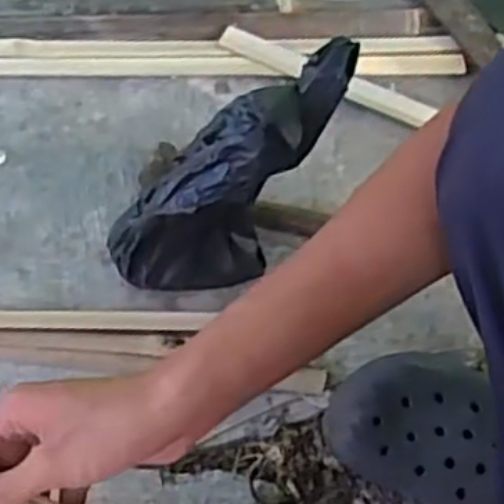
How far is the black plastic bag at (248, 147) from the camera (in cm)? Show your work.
Edge pixels: (333, 38), (219, 288)
True span ≈ 22.4 cm
Span in pixels = √((333 − 219)² + (288 − 38)²) = 275 px
Focal length ≈ 880 px
Depth = focal length × true span ÷ span in pixels = 880 × 22.4 ÷ 275 = 71.7 cm
